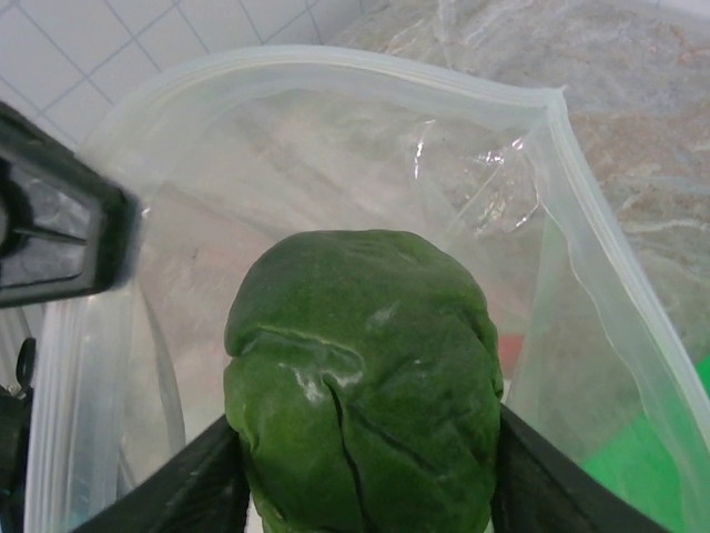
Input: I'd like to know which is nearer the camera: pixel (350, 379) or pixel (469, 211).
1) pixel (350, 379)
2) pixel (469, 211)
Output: 1
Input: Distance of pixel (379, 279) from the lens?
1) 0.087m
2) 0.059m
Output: 1
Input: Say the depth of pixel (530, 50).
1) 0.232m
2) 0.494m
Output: 2
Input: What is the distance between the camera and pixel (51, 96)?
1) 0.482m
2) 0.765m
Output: 1
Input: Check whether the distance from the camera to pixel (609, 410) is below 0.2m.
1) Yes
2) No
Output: 2
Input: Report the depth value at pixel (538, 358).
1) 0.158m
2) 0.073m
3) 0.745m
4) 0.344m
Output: 4
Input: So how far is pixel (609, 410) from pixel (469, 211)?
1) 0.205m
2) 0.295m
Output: 1
